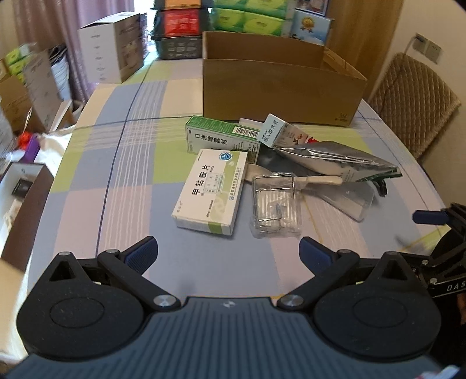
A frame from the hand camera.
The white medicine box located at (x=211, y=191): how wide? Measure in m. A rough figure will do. Probably around 0.07 m.
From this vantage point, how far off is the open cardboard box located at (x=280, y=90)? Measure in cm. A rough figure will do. Looks like 36 cm.
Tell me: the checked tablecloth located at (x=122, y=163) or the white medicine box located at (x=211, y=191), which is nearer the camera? I'd say the white medicine box.
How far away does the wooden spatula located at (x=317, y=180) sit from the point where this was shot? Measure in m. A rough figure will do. The depth is 0.29 m.
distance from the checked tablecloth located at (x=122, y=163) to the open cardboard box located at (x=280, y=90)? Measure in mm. Roughly 302 mm in a straight line.
